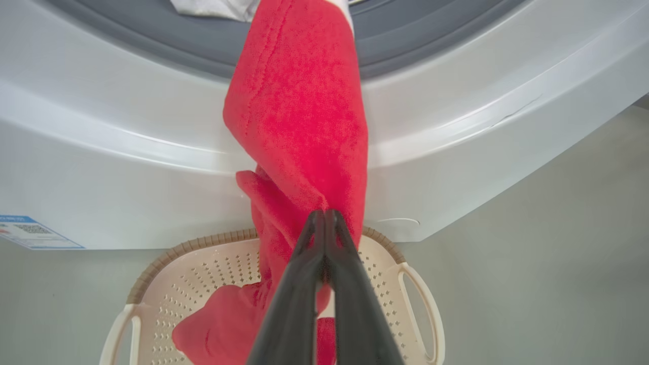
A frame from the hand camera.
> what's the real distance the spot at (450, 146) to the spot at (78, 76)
Approximately 27.3 centimeters.
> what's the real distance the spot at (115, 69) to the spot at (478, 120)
Approximately 26.1 centimeters.
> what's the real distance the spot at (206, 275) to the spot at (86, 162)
Approximately 18.8 centimeters.
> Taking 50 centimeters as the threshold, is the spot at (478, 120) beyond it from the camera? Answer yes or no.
No
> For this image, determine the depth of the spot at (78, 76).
The spot at (78, 76) sits about 14.1 centimeters away.
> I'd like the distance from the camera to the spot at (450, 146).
21.5 centimeters.
